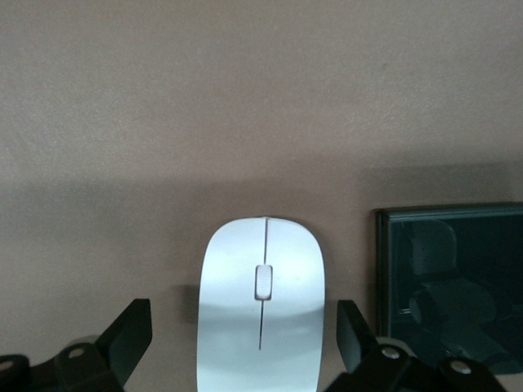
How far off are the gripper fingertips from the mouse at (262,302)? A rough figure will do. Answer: Distance is 0.04 m.
